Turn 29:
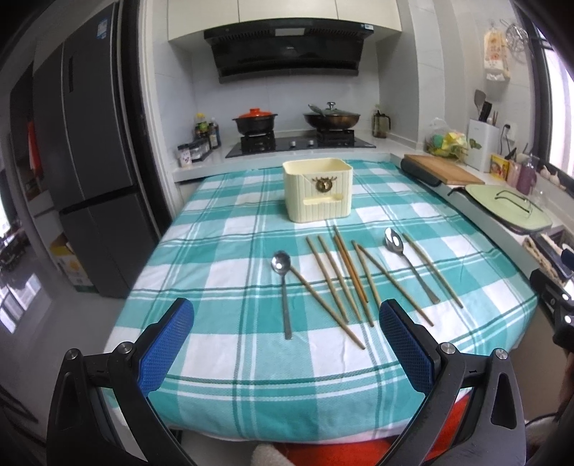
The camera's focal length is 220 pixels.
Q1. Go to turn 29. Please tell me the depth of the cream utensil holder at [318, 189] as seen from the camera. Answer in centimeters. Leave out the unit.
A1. 48.8

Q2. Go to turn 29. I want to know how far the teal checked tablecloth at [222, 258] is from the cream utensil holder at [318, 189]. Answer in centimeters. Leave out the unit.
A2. 25.6

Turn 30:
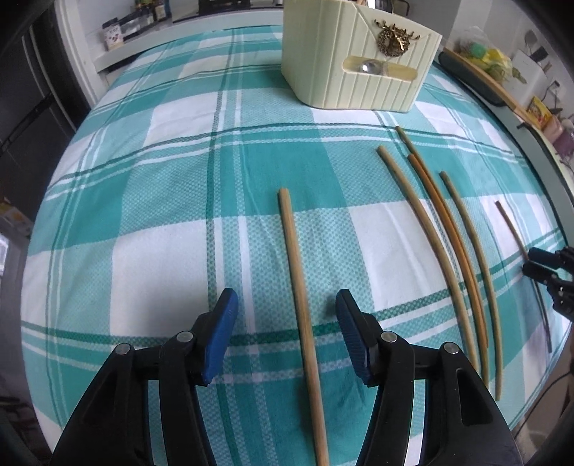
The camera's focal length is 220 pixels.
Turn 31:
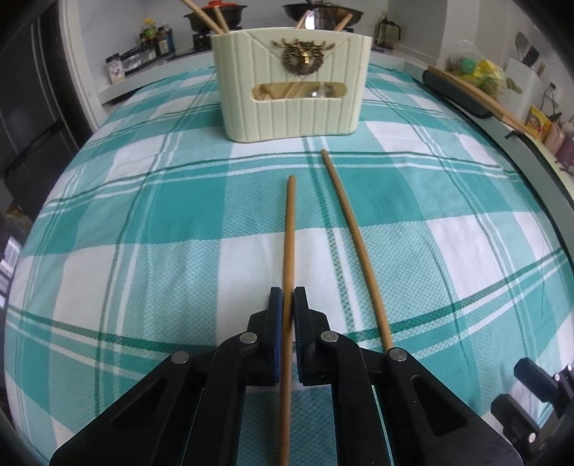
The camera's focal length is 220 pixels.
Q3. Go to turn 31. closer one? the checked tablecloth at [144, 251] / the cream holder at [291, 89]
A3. checked tablecloth

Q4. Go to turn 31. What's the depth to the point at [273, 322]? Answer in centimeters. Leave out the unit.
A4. 8.6

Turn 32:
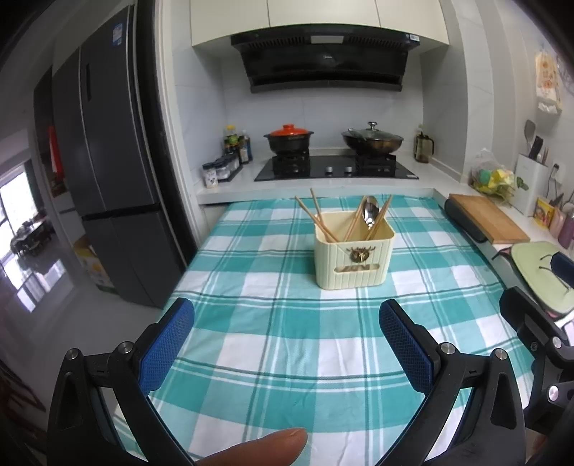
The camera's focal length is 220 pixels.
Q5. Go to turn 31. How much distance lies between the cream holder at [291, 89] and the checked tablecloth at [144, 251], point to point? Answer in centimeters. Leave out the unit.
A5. 19.4

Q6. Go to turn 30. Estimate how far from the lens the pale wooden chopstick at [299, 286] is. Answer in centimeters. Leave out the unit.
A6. 12.5

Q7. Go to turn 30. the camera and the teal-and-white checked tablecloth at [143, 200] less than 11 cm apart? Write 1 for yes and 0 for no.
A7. 0

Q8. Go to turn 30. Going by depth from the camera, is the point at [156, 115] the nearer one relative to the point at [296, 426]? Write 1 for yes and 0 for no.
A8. 0

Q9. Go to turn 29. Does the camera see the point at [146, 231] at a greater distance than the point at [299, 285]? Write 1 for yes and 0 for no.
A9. 1

